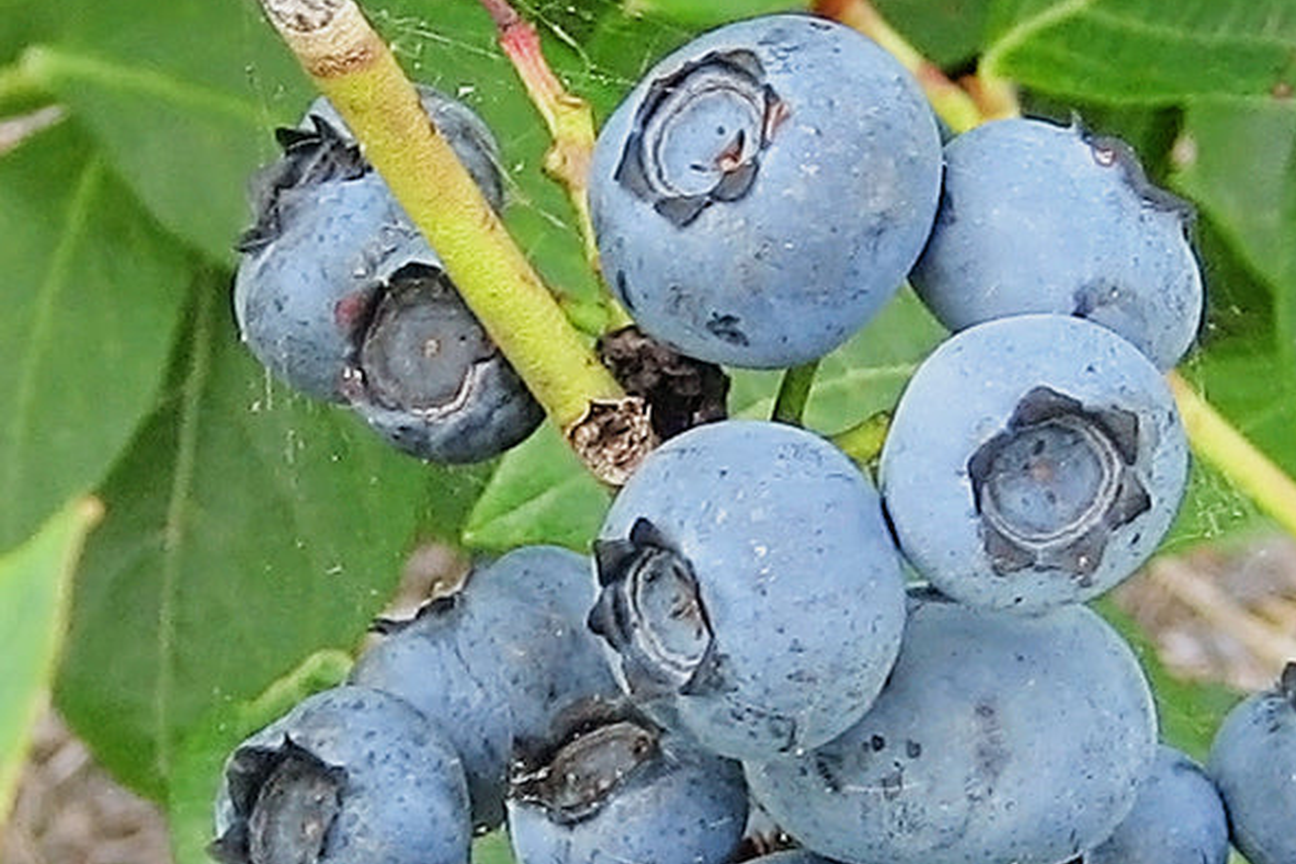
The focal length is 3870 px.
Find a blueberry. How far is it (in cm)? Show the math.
Pixel: (976, 746)
Edges: (779, 823), (1143, 683)
Apparent size = √((1143 - 779)² + (823 - 683)²) = 390 px
Actual size ≈ 1.5 cm
Depth = focal length × actual size / apparent size = 3870 × 1.5 / 390 = 14.9 cm
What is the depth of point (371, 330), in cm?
15.8
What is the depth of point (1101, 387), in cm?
14.4
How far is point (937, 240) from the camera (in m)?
0.15
